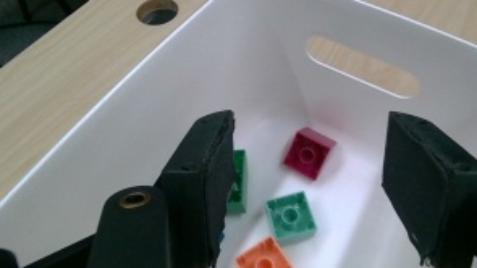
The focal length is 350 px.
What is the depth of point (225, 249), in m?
0.269
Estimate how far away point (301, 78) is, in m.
0.282
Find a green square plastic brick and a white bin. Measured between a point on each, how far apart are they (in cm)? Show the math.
Green square plastic brick: at (290, 213), depth ≈ 26.8 cm
White bin: at (235, 63), depth ≈ 25.5 cm
Offset in the image plane ≈ 11.9 cm
Depth offset = 26.8 - 25.5 = 1.3 cm
Total distance = √(offset in the image plane² + depth offset²) = √(11.9² + 1.3²) = 12.0 cm
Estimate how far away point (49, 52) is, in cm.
38.0
